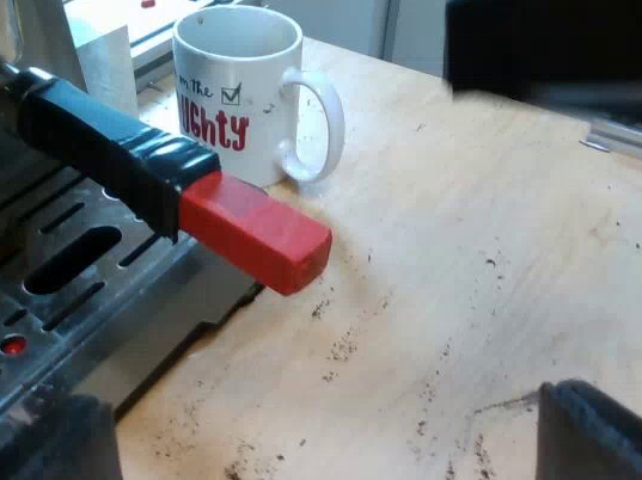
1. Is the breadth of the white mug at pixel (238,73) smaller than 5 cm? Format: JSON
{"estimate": false}
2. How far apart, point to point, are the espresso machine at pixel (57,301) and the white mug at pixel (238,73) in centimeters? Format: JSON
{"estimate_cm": 18.6}
